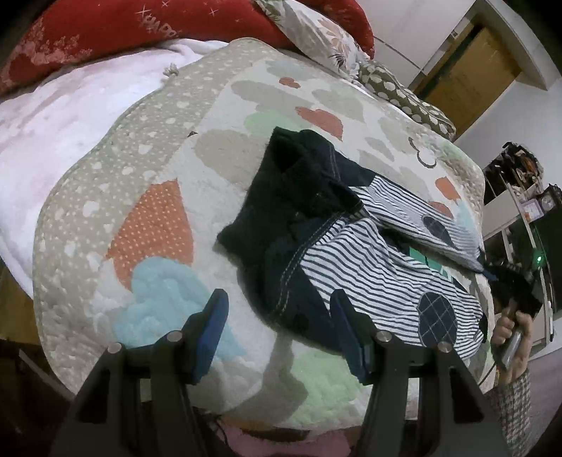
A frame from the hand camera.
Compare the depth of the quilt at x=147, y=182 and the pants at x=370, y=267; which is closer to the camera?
quilt
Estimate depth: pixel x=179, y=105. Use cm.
24
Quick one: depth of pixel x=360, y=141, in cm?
35
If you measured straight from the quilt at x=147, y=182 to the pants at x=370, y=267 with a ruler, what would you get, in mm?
235
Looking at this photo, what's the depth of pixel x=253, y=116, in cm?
28
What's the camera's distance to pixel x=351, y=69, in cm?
57
